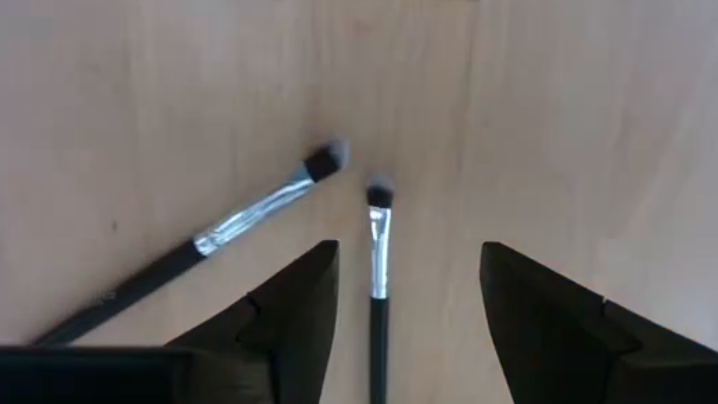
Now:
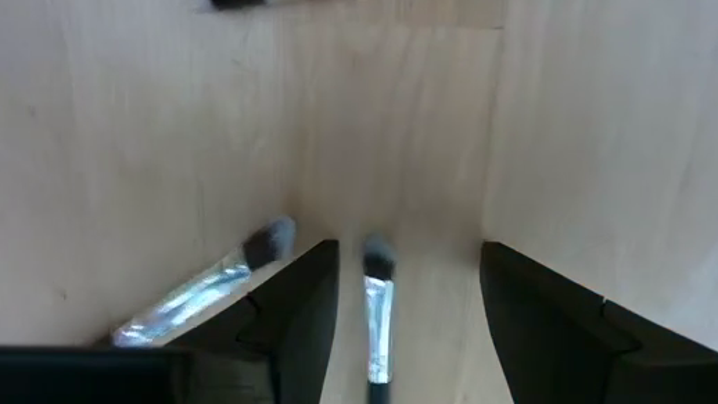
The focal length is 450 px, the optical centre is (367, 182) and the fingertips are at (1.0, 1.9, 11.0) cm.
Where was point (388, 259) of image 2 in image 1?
[387, 188]
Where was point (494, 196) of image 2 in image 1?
[471, 138]
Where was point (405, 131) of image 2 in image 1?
[400, 82]
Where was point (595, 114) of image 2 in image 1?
[550, 72]
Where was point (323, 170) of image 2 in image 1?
[335, 116]
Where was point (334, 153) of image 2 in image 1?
[344, 102]
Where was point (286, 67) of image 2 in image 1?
[306, 32]
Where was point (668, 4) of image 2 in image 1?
out of view
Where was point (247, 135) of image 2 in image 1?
[273, 88]
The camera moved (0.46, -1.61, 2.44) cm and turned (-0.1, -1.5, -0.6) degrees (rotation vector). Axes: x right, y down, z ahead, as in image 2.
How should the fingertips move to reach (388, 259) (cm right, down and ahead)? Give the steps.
In image 1: (387, 188)
Lens distortion: small
Corrected for the turn = (387, 188) rotated by (0.1, 1.5, 0.6) degrees = (399, 187)
Parallax in y = 187 - 259 = -72 px
Pixels from centre = 187 - 182 = 5 px
Depth = (focal length * move down - pixels from centre * move ahead) / parallax = (450 * (-1.61) - 5 * 2.44) / (-72) = (-724.5 - 12.2) / (-72) = -736.7 / (-72) = 10.2 cm
Right of the camera = (x - centre x) * depth / focal length = (388 - 367) * 10.2 / 450 = 0.5 cm
Down from the camera = (y - centre y) * depth / focal length = (259 - 182) * 10.2 / 450 = 1.7 cm
Offset = (right, down, depth) - fingertips = (0.5, 1.7, 10.2) - (1.0, 1.9, 11.0) = (-0.5, -0.2, -0.8) cm
Between the fingers? yes
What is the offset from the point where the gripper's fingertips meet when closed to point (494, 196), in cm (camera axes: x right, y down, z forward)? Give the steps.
In image 1: (471, 138)
Lens distortion: small
Corrected for the turn = (471, 138) rotated by (0.1, 1.5, 0.6) degrees = (484, 138)
Parallax in y = 138 - 196 = -58 px
Pixels from centre = 138 - 182 = -44 px
Depth = (focal length * move down - pixels from centre * move ahead) / parallax = (450 * (-1.61) - (-44) * 2.44) / (-58) = (-724.5 - (-107.36)) / (-58) = -617.14 / (-58) = 10.6 cm
Right of the camera = (x - centre x) * depth / focal length = (494 - 367) * 10.6 / 450 = 3.0 cm
Down from the camera = (y - centre y) * depth / focal length = (196 - 182) * 10.6 / 450 = 0.3 cm
Offset = (right, down, depth) - fingertips = (3.0, 0.3, 10.6) - (1.0, 1.9, 11.0) = (2.0, -1.6, -0.4) cm
Between the fingers? maybe
